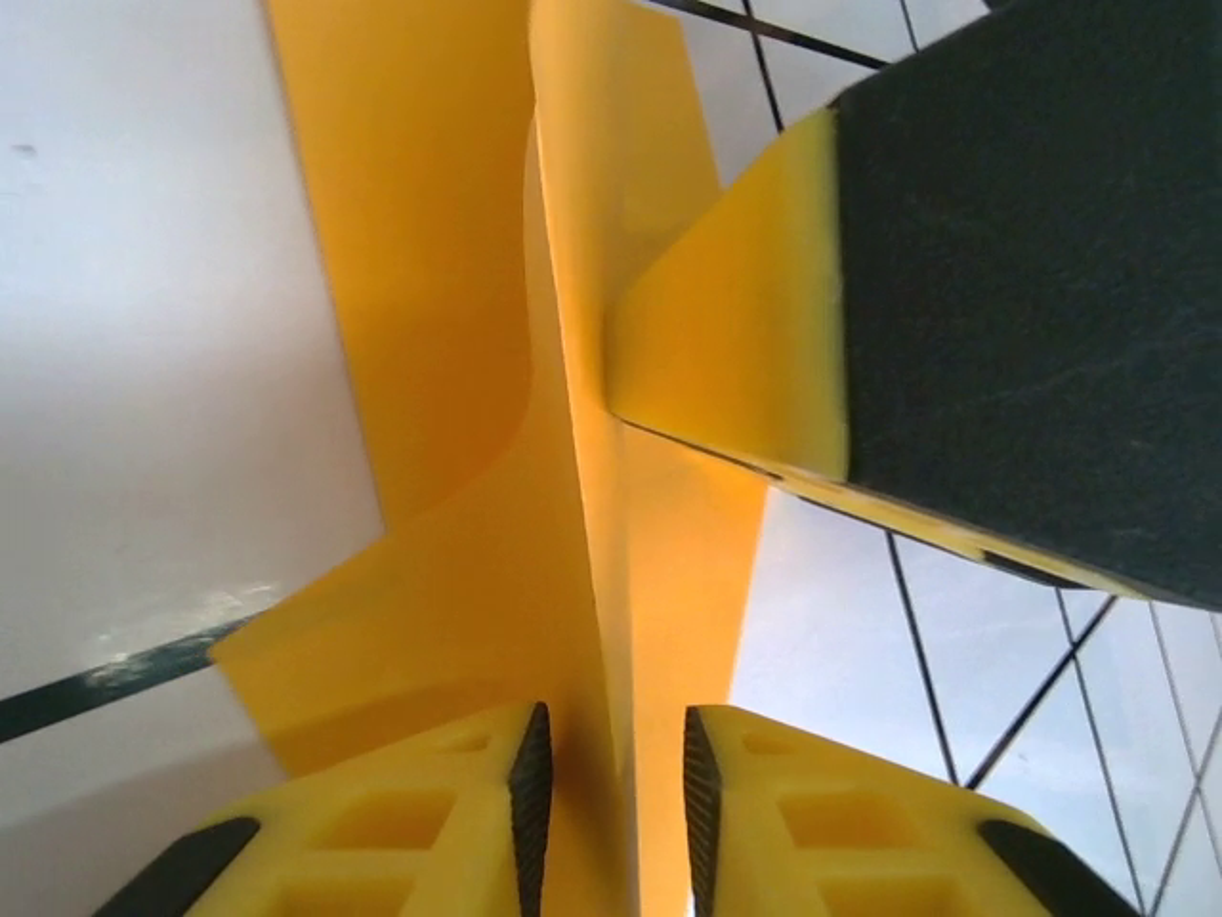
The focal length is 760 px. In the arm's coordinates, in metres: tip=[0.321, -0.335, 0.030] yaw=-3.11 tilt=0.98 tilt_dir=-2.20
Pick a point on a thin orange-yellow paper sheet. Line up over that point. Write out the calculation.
Thin orange-yellow paper sheet: pixel (562, 558)
Spot straight below the gripper: (608, 737)
Error right in the picture ≈ 0.000 m
Error up in the picture ≈ 0.024 m
Picture right, in the arm's axes = (cos(yaw), sin(yaw)) = (cos(-3.11), sin(-3.11)) = (-1.000, -0.032)
Picture up, in the arm's axes = (-sin(yaw), cos(yaw)) = (0.032, -1.000)
Move = error right * picture right + error up * picture up = 0.000 * (-1.000, -0.032) + 0.024 * (0.032, -1.000) = (0.001, -0.024) m
Goal = tip + move = (0.321, -0.335) + (0.001, -0.024) = (0.322, -0.359) m
Length of the move = sqrt(0.001^2 + (-0.024)^2) = 0.024 m
Lined up before the move (within 0.02 m)? 0.024 >= 0.02, so no
